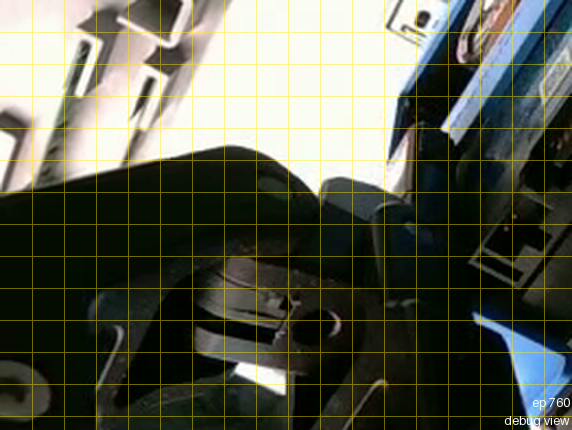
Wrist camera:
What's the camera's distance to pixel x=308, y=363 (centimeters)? 11.4 centimetres
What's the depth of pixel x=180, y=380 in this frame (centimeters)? 10.7 centimetres
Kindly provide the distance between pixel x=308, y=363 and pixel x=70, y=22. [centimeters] 41.0 centimetres
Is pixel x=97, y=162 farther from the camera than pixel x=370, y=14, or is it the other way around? Pixel x=97, y=162
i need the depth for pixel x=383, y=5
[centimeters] 45.1 centimetres
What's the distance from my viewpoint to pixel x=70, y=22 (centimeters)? 49.0 centimetres
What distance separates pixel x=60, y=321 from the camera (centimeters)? 8.0 centimetres
